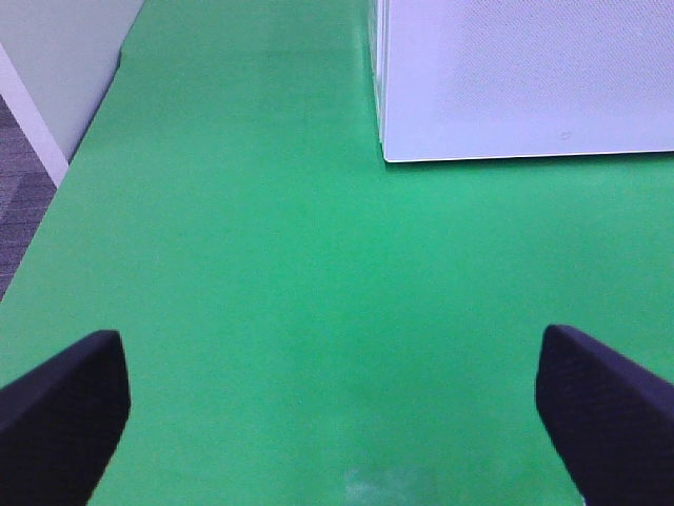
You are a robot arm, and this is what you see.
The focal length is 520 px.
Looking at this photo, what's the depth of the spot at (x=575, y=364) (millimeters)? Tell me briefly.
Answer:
Around 105 millimeters.
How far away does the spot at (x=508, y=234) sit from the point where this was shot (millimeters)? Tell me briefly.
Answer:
The camera is 485 millimeters from the spot at (x=508, y=234).
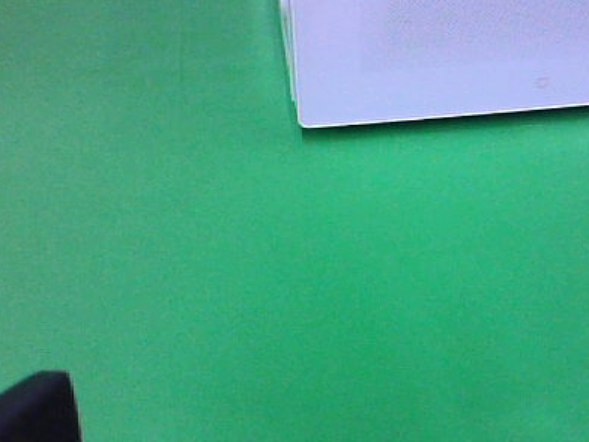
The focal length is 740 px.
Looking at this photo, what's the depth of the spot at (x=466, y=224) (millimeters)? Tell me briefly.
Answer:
Around 494 millimeters.
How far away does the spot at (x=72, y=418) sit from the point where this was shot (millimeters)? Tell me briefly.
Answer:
The camera is 119 millimeters from the spot at (x=72, y=418).
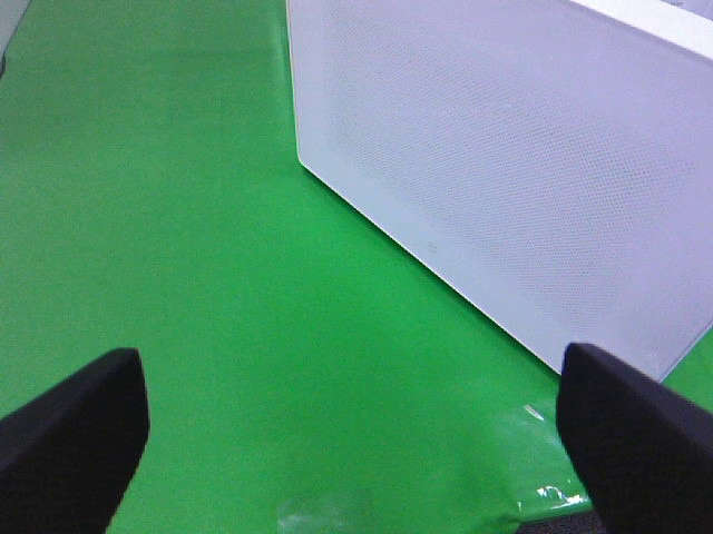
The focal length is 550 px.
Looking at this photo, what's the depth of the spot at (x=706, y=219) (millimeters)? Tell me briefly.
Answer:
Around 252 millimeters.
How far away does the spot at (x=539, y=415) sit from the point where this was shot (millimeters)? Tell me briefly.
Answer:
The camera is 394 millimeters from the spot at (x=539, y=415).
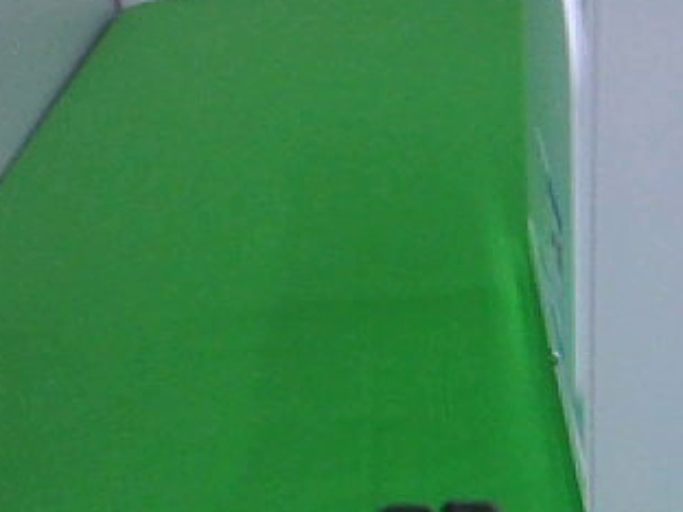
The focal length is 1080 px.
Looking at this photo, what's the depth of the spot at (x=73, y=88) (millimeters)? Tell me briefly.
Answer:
Around 1018 millimeters.
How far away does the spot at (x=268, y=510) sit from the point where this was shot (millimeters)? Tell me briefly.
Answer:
The camera is 483 millimeters from the spot at (x=268, y=510).
